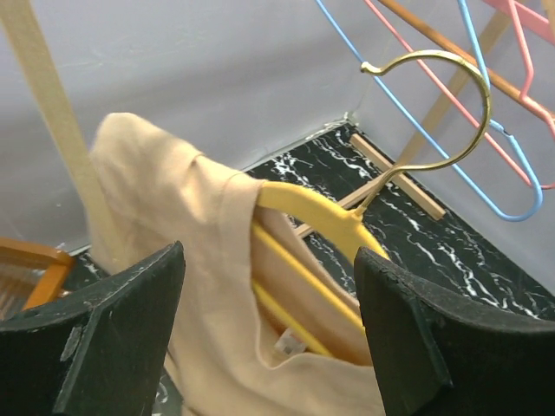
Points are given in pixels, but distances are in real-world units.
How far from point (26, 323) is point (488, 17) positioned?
0.747m

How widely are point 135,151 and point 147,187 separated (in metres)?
0.028

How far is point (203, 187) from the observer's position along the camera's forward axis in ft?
0.730

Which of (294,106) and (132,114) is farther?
(294,106)

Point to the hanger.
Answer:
[312,212]

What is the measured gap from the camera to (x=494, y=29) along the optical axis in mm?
495

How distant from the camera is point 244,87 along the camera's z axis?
1.901 ft

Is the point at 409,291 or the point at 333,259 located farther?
the point at 333,259

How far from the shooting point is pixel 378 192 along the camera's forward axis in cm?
73.8

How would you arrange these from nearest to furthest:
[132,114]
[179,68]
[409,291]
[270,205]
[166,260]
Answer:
[409,291]
[166,260]
[270,205]
[132,114]
[179,68]

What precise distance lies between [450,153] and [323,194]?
298 millimetres

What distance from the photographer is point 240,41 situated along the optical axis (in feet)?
1.676

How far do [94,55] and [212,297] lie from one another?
1.028 feet

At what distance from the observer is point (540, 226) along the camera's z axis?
0.653m

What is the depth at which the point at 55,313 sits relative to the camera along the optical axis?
0.073 metres

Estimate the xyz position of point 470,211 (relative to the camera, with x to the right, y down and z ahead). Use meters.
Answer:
(0.441, 0.001, 0.747)

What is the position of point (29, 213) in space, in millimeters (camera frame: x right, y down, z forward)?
(-338, 5, 471)

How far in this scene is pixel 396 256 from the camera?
0.644m
